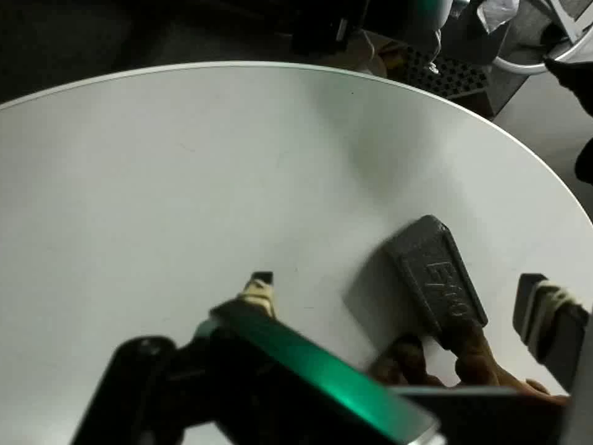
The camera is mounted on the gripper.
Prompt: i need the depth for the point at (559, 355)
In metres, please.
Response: It's 0.132 metres away.

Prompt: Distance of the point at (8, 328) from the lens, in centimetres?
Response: 33.7 centimetres.

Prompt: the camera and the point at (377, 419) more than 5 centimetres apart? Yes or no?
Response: yes

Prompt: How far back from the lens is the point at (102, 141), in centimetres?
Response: Roughly 30.2 centimetres.

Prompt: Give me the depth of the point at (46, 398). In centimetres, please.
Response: Roughly 36.7 centimetres from the viewpoint.

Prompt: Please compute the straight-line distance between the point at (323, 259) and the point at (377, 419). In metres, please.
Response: roughly 0.304 metres

